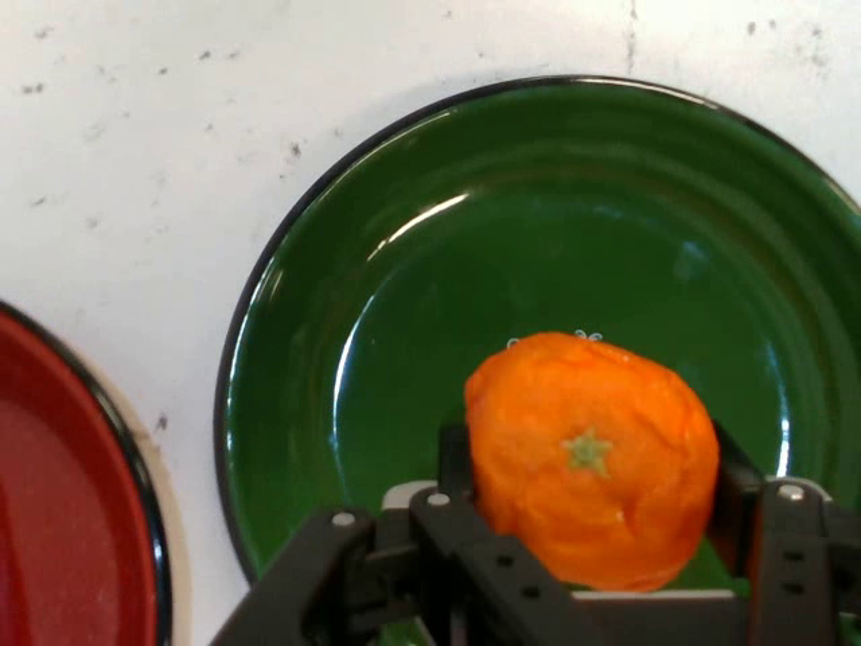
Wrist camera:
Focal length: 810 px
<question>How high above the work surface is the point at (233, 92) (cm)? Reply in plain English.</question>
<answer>Measured up from the work surface, the point at (233, 92) is at 0.0 centimetres.</answer>
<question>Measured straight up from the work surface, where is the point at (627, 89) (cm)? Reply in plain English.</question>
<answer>Relative to the work surface, the height of the point at (627, 89) is 2.9 centimetres.</answer>
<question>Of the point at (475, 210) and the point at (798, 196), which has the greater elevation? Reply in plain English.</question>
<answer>Of the point at (475, 210) and the point at (798, 196), the point at (798, 196) is higher.</answer>
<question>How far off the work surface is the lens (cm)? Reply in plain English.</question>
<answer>The camera is 29.3 centimetres above the work surface.</answer>
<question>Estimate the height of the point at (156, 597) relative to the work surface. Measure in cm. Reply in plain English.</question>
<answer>Relative to the work surface, the height of the point at (156, 597) is 3.5 centimetres.</answer>
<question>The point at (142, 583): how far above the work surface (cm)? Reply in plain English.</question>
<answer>The point at (142, 583) is 3.1 centimetres above the work surface.</answer>
